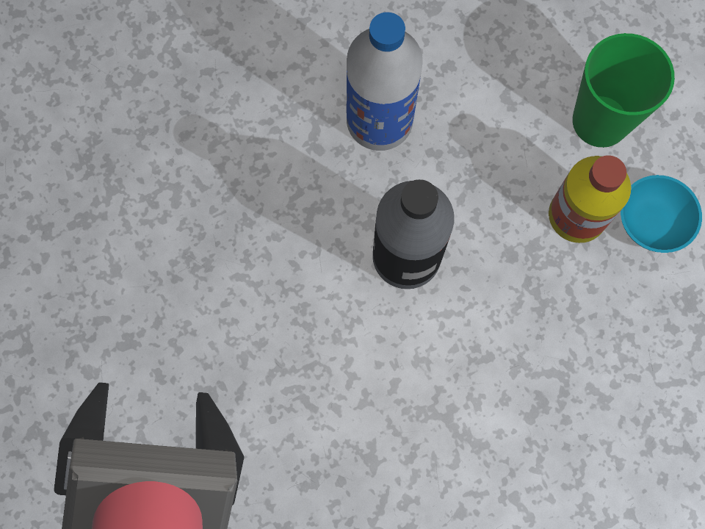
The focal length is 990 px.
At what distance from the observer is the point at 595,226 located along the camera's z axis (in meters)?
0.92

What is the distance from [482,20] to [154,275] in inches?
16.98

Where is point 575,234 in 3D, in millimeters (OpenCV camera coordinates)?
(215, -29, 950)

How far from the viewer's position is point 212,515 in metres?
0.52

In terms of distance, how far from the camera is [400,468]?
0.91 m

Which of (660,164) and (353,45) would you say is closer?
(353,45)

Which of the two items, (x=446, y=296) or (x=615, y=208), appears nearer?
(x=615, y=208)

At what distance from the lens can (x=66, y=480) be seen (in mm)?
539

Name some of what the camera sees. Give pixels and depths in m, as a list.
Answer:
- cup (623,86): 0.982 m
- bottle (382,83): 0.861 m

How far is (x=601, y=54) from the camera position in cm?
93.1

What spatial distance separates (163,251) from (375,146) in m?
0.23

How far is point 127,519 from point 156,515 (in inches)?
0.54

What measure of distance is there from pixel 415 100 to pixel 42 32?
15.96 inches

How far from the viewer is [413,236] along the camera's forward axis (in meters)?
0.83

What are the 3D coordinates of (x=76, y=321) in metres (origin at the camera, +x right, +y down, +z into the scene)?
(-0.265, 0.055, 0.947)

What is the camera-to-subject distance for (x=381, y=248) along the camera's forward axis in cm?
87.7

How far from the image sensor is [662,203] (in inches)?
38.52
